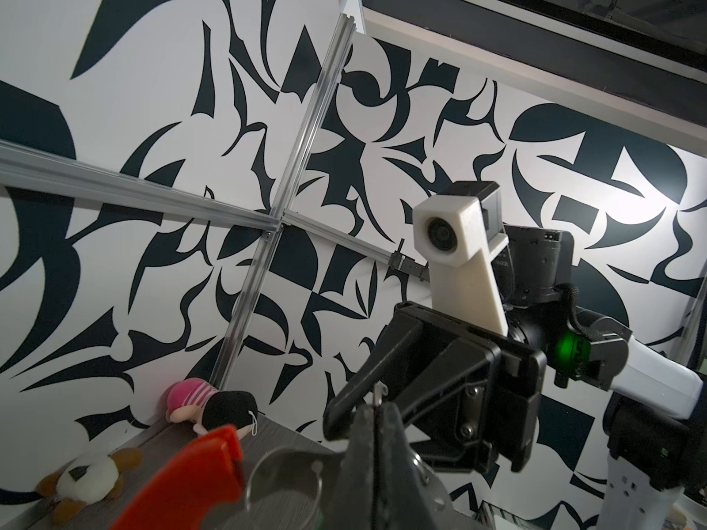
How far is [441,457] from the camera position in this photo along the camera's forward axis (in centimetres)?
15.3

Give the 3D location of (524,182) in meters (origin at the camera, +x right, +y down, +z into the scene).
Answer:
(0.425, -0.193, 0.699)

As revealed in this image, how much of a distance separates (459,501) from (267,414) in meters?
0.529

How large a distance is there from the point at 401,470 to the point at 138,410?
2.249 feet

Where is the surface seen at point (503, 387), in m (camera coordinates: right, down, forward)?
(0.087, 0.066, 0.168)

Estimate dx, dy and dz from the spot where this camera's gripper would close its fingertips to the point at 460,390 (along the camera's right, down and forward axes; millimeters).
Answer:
(50, 13, 57)

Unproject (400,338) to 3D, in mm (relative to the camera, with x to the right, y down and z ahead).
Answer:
(29, 40, 175)

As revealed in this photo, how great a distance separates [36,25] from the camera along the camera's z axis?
0.861 feet

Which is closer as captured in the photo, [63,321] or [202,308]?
[63,321]

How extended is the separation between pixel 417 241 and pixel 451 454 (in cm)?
11.0

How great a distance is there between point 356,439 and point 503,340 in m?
0.131

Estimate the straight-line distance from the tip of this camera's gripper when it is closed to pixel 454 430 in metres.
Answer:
0.087

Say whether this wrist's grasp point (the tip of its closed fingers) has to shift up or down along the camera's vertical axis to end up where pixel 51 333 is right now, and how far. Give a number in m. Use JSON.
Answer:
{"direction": "down", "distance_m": 0.029}

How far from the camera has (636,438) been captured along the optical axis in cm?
35.7

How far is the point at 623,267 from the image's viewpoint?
670 millimetres

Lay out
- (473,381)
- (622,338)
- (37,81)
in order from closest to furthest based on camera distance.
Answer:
(473,381) < (622,338) < (37,81)

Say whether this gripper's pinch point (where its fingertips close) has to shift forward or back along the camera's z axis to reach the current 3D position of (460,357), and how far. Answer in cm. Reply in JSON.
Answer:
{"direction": "forward", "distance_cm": 6.0}

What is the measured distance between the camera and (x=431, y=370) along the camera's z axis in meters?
0.152

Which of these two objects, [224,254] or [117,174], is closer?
[117,174]

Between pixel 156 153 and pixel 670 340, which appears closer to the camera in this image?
pixel 156 153

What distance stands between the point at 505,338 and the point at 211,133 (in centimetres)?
50.6

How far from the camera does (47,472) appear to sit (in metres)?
0.452

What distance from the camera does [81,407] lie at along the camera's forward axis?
46.8cm

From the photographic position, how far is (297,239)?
0.794 meters

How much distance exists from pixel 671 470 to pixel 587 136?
2.141ft

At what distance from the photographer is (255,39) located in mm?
491

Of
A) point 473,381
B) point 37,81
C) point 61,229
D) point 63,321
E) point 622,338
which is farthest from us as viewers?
point 63,321
